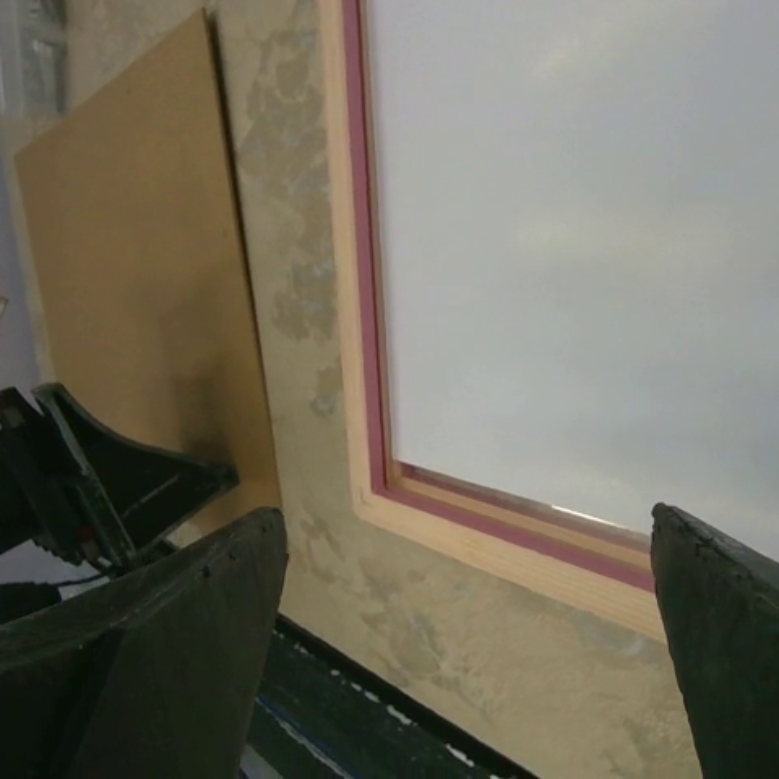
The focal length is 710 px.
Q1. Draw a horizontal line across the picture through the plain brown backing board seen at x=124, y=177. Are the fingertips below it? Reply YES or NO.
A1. YES

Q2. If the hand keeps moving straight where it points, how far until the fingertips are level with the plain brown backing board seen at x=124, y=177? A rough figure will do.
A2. 0.36 m

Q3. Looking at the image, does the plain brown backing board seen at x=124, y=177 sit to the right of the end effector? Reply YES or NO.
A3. NO

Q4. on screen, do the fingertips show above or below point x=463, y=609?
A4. above

